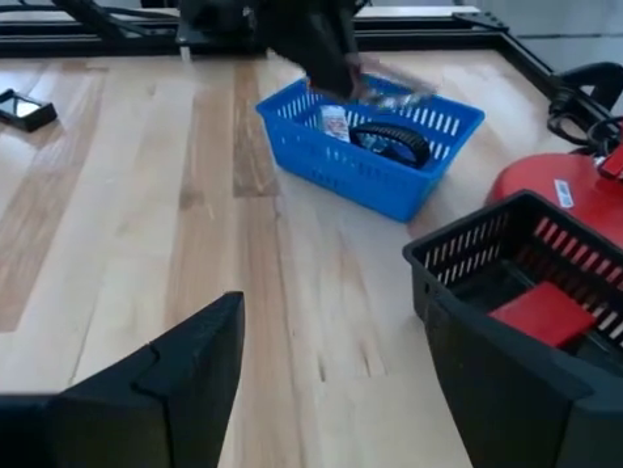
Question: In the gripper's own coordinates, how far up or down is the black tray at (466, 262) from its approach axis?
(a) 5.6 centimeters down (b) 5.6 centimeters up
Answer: (a) 5.6 centimeters down

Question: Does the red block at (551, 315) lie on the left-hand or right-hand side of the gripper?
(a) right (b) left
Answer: (a) right

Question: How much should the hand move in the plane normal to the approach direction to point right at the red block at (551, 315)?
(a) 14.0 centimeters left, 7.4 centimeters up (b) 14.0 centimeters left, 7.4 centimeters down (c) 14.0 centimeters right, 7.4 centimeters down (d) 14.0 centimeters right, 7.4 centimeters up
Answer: (c) 14.0 centimeters right, 7.4 centimeters down

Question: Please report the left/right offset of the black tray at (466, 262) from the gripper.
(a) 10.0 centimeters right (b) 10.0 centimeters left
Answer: (a) 10.0 centimeters right

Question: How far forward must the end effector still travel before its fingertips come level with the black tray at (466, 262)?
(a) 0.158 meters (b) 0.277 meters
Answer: (a) 0.158 meters

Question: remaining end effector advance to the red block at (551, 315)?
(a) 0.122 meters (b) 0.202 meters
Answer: (a) 0.122 meters

